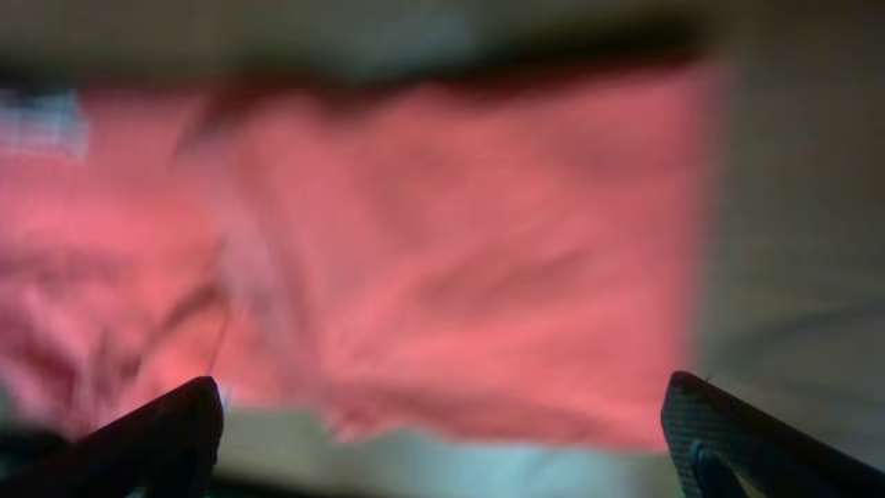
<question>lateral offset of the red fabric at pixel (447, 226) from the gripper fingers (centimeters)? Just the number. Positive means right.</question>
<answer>0.3</answer>
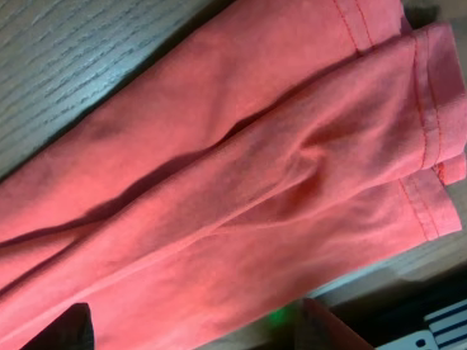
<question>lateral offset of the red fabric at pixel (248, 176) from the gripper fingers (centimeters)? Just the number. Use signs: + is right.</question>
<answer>2.5</answer>
